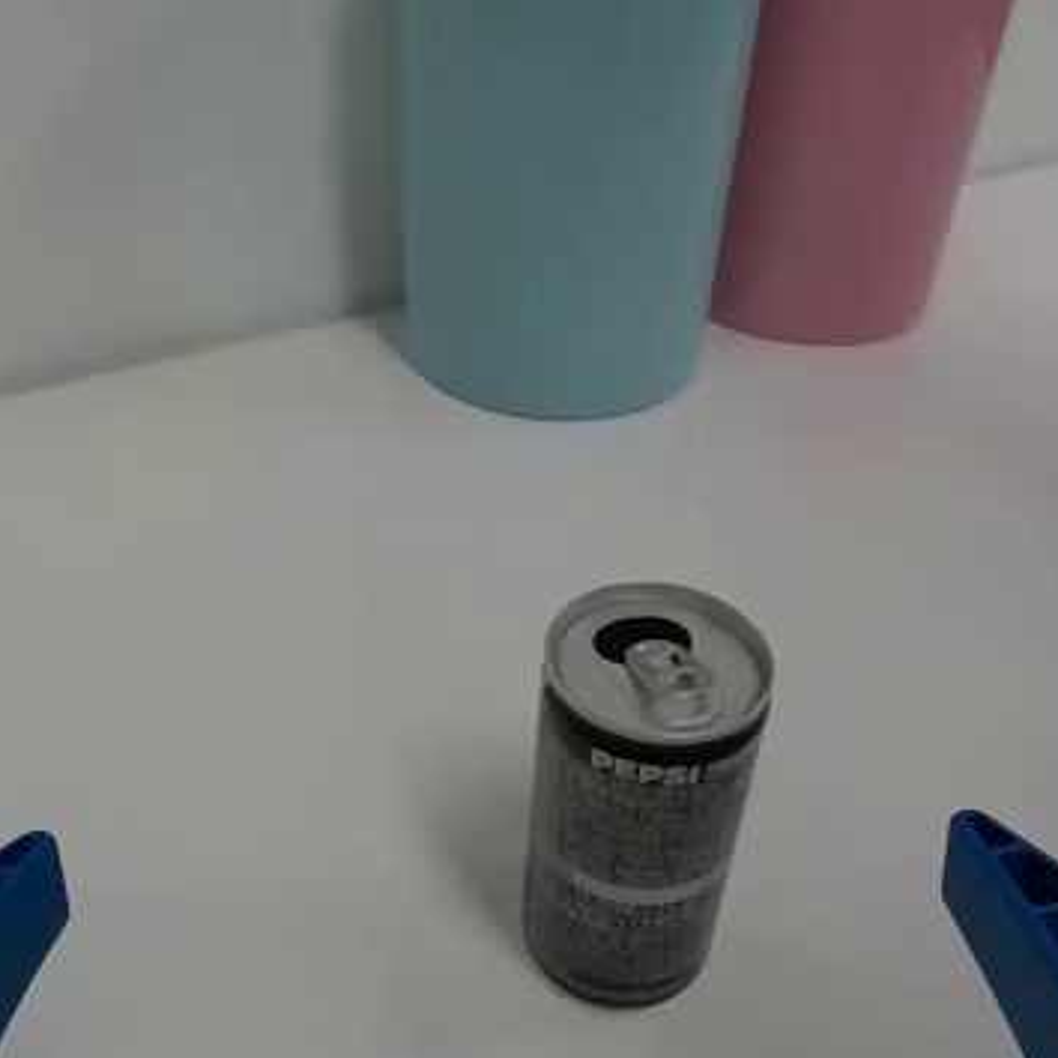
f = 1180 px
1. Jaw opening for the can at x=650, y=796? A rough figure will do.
approximately 5 cm
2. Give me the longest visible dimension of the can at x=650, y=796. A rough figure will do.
approximately 11 cm
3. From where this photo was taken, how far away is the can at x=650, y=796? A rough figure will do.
approximately 26 cm
